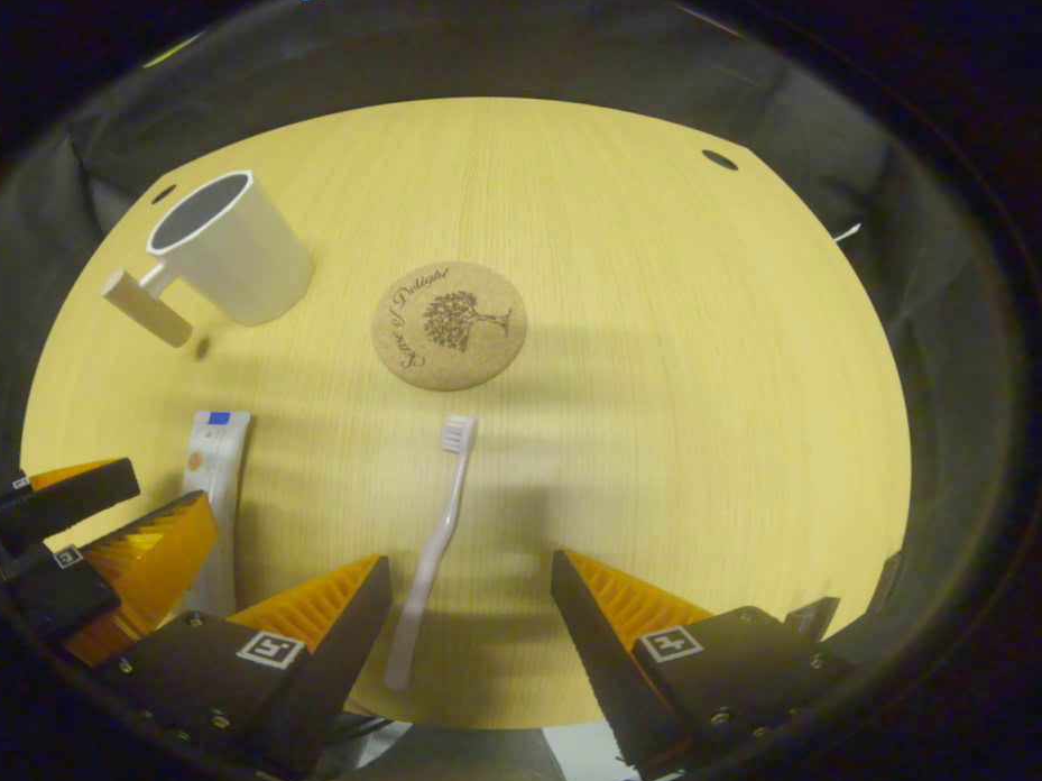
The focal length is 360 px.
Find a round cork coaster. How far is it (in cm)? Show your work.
Location: (451, 318)
Endpoints: (371, 326), (526, 326)
Apparent size = 526 - 371 = 155 px
True size: about 9.1 cm
Depth = focal length * true size / apparent size = 360 * 9.1 / 155 = 21.1 cm
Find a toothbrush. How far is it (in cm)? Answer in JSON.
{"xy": [455, 438], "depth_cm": 18.2}
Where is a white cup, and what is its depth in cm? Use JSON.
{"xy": [222, 245], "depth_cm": 13.9}
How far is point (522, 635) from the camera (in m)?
0.149
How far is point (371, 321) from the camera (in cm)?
21.0
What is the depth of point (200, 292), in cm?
16.6
